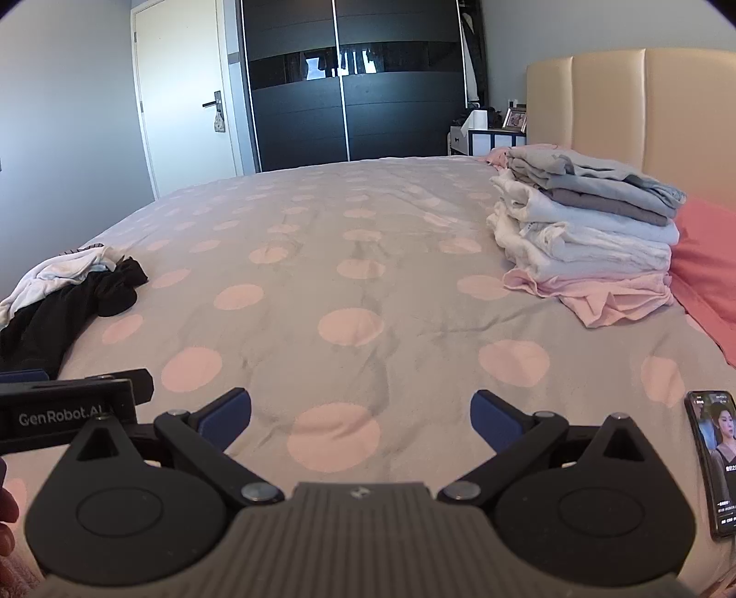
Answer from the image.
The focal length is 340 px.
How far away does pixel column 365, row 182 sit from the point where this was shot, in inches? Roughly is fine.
Approx. 42in.
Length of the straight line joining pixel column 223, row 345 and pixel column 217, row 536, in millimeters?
Approx. 341mm.
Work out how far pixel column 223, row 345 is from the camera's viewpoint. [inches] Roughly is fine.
Approx. 14in.
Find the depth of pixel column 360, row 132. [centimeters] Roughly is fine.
Approx. 233cm.
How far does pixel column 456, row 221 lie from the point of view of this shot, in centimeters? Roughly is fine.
Approx. 65cm.
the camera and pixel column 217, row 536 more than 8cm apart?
Nope.
